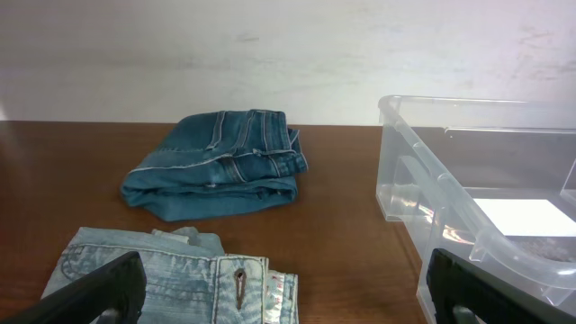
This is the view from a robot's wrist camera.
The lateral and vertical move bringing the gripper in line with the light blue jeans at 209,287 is 0.063 metres left and 0.119 metres down.
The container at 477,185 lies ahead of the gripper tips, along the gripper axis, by 0.300 metres.
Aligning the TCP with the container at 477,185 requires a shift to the right.
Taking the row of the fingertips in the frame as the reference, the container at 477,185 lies above it.
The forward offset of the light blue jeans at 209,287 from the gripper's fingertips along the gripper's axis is 0.093 metres.
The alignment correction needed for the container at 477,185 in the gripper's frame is 0.279 metres right and 0.147 metres down.
